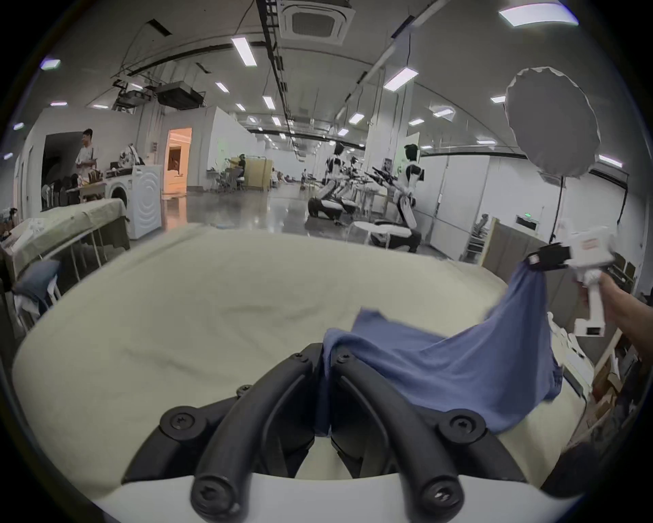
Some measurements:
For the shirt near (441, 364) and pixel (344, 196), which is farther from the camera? Pixel (344, 196), it's more distant.
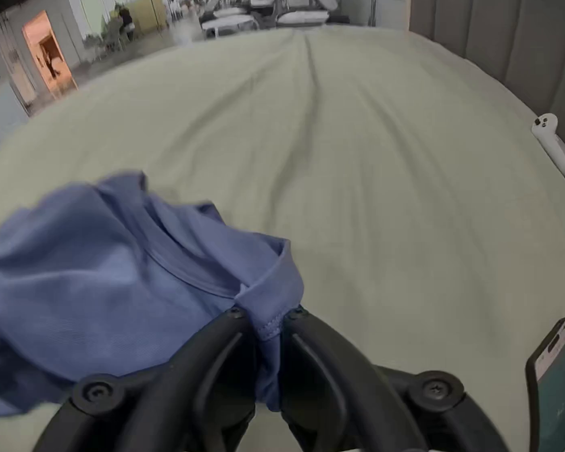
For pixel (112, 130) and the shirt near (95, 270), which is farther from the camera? Pixel (112, 130), it's more distant.
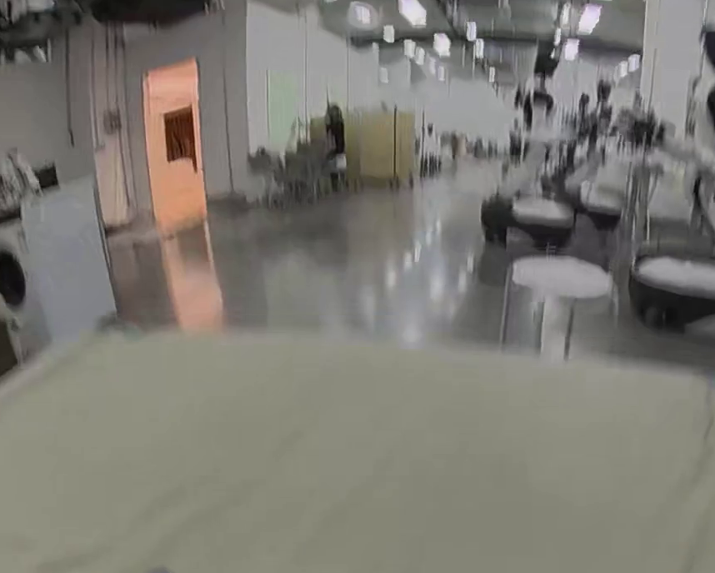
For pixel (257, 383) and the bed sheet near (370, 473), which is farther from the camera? Pixel (257, 383), it's more distant.
